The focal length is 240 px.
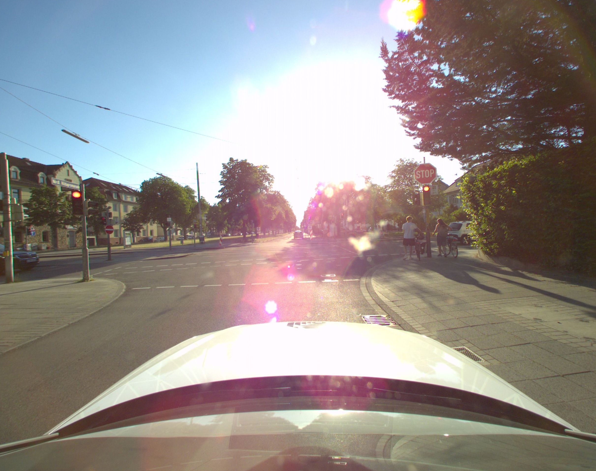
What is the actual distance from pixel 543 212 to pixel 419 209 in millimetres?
28371

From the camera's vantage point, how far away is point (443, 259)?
29.6 ft

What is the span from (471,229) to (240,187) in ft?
110

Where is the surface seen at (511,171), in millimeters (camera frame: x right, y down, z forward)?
(5592, -1648, 6087)

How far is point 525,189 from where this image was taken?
5695 millimetres

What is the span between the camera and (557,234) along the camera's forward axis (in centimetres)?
529

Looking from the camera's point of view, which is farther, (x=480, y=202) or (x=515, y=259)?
(x=480, y=202)

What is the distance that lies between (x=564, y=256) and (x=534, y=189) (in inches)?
63.7

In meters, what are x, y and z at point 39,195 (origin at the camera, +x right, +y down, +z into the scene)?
(-33.99, -5.18, 31.97)

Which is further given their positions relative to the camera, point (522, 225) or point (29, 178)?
point (29, 178)

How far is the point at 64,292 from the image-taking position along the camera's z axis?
21.4 ft

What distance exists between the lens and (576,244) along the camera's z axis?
4.96 m

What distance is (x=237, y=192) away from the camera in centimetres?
3687

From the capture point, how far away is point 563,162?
4.91 meters

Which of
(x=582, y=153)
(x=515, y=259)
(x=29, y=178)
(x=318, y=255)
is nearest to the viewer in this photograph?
(x=582, y=153)

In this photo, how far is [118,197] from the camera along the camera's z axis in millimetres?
63027

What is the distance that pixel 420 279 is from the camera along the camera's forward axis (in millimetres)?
6332

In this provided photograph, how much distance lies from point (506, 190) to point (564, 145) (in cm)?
145

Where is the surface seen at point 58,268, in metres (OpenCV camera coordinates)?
(-12.93, 1.77, 13.15)

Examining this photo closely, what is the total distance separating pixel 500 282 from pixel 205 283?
772 centimetres

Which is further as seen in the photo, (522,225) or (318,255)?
(318,255)

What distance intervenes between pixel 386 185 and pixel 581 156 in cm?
3379

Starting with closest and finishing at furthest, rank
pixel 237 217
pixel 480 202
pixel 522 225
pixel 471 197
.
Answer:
pixel 522 225 → pixel 480 202 → pixel 471 197 → pixel 237 217
